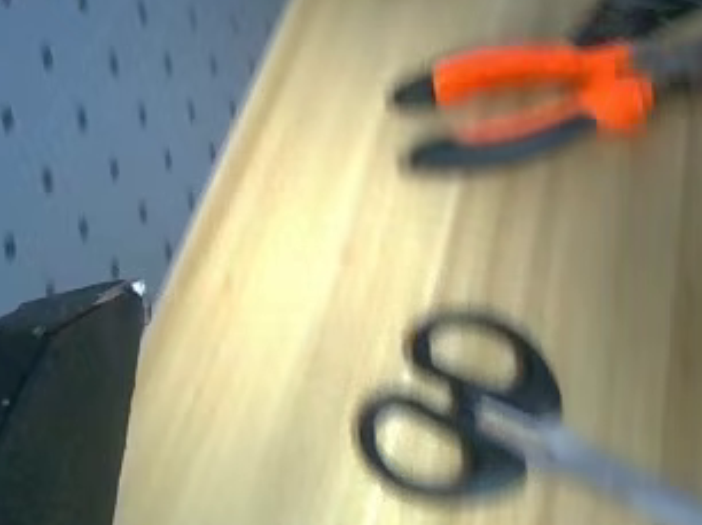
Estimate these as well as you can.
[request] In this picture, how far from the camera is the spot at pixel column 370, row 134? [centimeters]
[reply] around 35.3 cm
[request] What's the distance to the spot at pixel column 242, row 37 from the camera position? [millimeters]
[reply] around 369 mm
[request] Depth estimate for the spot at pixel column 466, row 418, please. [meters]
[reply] around 0.280 m
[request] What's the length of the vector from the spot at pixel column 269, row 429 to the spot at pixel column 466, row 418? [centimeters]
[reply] around 6.2 cm
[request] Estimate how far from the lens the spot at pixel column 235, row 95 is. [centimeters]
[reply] around 36.8 cm
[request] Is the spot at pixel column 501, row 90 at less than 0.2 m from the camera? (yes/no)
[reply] no
